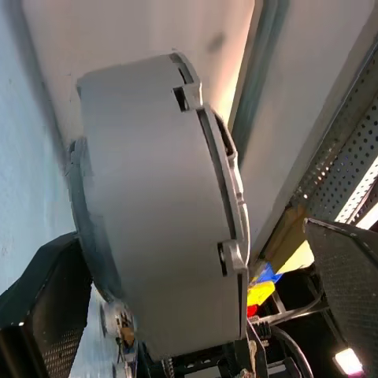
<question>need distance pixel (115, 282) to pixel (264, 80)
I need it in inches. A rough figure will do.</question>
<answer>28 inches.</answer>
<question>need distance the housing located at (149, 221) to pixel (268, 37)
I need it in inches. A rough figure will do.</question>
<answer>26 inches.</answer>
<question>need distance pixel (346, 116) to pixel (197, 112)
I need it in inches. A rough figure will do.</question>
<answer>26 inches.</answer>
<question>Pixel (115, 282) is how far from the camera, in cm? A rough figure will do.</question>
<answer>8 centimetres.</answer>
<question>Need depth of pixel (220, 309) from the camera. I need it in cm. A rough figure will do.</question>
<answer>9 centimetres.</answer>
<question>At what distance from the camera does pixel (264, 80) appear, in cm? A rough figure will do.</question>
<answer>71 centimetres.</answer>
